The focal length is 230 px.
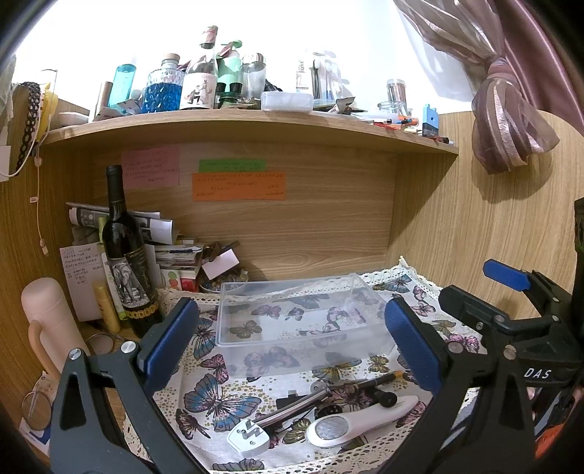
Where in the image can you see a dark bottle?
[124,255]

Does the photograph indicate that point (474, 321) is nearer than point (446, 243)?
Yes

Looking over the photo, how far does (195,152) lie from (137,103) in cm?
20.0

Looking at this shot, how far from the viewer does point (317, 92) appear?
41.9 cm

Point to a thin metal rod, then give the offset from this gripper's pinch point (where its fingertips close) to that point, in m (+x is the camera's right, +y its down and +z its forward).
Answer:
[303, 401], offset (0.014, 0.163, 0.084)

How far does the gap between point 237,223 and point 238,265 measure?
10.0cm

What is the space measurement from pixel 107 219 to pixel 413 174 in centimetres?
65.5

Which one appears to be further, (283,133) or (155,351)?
(283,133)

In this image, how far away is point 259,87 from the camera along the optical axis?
33.2 centimetres

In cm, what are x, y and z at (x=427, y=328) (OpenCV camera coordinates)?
(5.7, 3.9, 7.5)

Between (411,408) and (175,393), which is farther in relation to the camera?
(175,393)

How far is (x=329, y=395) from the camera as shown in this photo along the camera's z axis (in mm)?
225

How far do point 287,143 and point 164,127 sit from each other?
0.287m

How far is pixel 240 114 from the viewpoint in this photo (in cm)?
24.1

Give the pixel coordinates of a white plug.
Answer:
(248,436)

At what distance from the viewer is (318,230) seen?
55.9cm

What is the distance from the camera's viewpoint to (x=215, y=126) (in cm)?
27.4

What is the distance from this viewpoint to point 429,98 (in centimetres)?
43.5

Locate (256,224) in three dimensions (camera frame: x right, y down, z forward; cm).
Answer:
(-8.2, -2.6, 51.0)

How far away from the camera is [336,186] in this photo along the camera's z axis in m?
0.538

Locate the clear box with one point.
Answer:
(292, 321)
